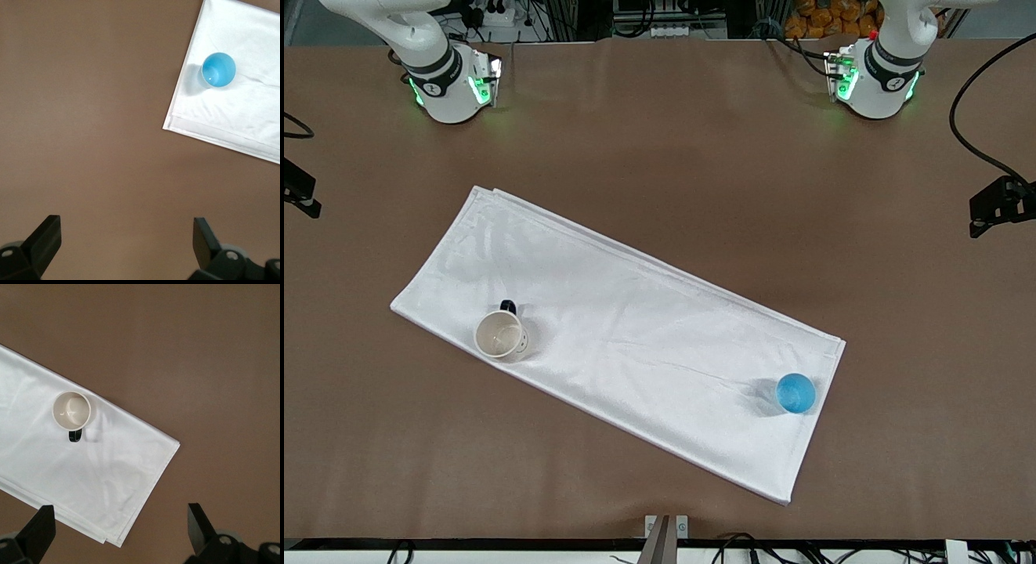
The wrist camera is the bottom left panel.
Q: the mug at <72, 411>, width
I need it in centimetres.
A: 9.6 centimetres.
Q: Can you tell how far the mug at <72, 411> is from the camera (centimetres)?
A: 60.7 centimetres.
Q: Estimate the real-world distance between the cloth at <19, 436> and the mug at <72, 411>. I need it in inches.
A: 6.5 inches.
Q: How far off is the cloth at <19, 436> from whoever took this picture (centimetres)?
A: 61.8 centimetres.
